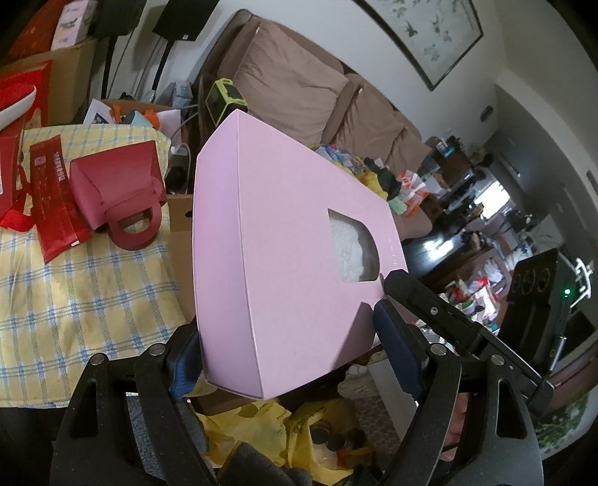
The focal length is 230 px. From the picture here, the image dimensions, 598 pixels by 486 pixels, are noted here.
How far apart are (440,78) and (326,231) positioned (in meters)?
2.258

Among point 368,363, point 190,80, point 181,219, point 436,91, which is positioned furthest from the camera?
point 436,91

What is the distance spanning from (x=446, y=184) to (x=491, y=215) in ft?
6.427

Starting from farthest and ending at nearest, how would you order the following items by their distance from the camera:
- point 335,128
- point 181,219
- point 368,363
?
point 335,128, point 368,363, point 181,219

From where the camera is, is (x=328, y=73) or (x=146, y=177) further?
(x=328, y=73)

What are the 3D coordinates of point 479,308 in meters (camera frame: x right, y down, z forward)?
(1.089, 0.406, 1.015)

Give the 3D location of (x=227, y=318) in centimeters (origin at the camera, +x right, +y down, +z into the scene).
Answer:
(-2.3, 2.6, 7.1)

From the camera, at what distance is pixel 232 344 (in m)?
0.067

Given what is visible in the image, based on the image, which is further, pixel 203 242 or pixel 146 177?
pixel 146 177

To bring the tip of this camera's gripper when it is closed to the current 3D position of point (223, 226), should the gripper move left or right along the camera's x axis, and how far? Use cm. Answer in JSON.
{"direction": "left", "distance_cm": 2.6}

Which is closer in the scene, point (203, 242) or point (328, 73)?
point (203, 242)

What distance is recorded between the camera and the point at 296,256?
8.7 centimetres

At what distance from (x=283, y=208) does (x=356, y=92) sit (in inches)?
51.17

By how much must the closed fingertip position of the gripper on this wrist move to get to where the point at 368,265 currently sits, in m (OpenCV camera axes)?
(0.042, -0.020, 0.001)

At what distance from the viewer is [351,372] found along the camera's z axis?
59.0 centimetres

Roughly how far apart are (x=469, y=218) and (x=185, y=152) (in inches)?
177.49

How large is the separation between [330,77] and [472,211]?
3943 millimetres

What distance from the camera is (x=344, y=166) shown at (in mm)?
985

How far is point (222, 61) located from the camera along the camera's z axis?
2.394 feet

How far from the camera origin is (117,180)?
188mm

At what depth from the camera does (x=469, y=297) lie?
3.722 ft

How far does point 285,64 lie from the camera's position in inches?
27.92

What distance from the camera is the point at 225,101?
440 mm

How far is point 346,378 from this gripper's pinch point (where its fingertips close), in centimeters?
62.6

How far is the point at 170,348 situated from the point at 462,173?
3126 millimetres

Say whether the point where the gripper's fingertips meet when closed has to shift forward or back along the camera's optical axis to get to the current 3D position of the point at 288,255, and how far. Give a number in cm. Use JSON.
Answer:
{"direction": "back", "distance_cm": 4.7}

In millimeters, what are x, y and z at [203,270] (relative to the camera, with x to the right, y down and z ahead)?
(-36, 11, 83)
